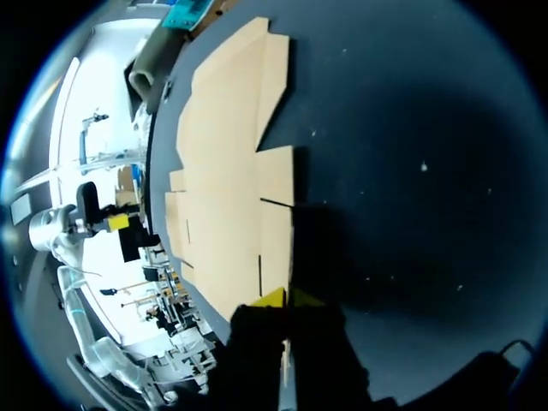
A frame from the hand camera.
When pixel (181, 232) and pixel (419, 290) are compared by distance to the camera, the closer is pixel (419, 290).
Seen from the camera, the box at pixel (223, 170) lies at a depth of 17.0 centimetres.
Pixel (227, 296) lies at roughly 20.7 centimetres from the camera.
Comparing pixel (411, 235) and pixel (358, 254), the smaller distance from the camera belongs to pixel (411, 235).
